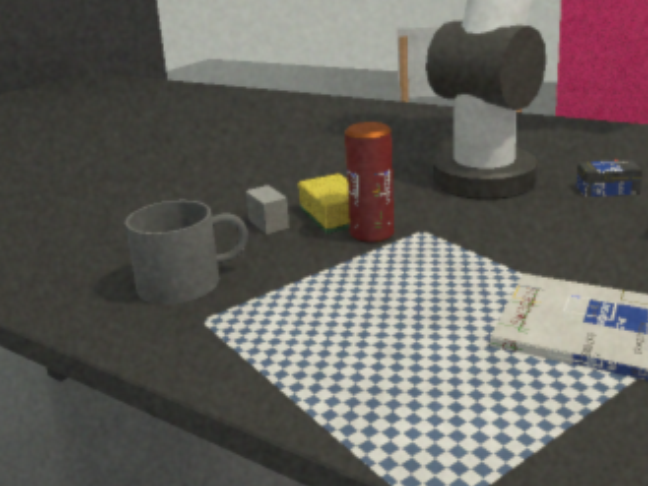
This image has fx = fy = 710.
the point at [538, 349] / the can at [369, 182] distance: 275 millimetres.
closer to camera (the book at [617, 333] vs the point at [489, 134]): The book at [617, 333].
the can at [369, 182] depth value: 798 millimetres.
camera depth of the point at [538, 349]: 613 millimetres.
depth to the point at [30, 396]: 2047 millimetres.
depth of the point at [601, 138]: 1128 millimetres.
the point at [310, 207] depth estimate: 901 millimetres.
